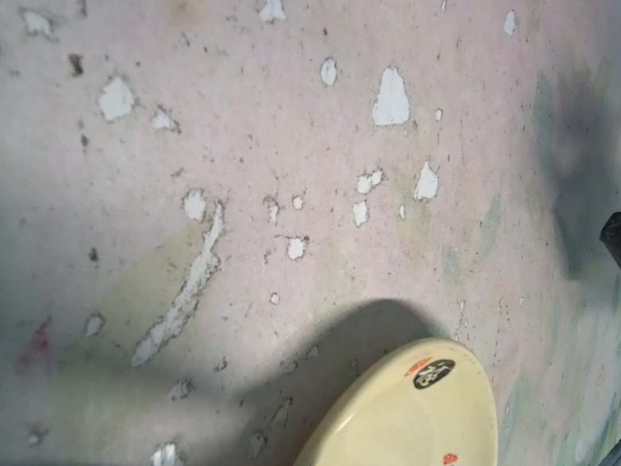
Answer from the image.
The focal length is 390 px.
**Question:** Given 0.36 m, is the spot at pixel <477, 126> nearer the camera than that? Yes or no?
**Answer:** yes

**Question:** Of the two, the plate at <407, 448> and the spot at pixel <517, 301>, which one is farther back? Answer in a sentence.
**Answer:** Comparing the spot at pixel <517, 301> and the plate at <407, 448>, the more distant object is the spot at pixel <517, 301>.

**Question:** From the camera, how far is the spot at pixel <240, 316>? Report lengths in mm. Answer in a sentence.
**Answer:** Measured from the camera, the spot at pixel <240, 316> is 99 mm away.

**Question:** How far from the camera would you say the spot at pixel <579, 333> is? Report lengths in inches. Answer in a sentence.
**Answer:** The depth of the spot at pixel <579, 333> is 14.0 in.

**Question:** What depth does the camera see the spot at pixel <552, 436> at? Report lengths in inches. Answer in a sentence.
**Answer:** From the viewpoint of this photo, the spot at pixel <552, 436> is 13.0 in away.

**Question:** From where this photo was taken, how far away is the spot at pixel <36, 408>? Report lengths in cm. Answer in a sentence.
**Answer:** The depth of the spot at pixel <36, 408> is 6.5 cm.

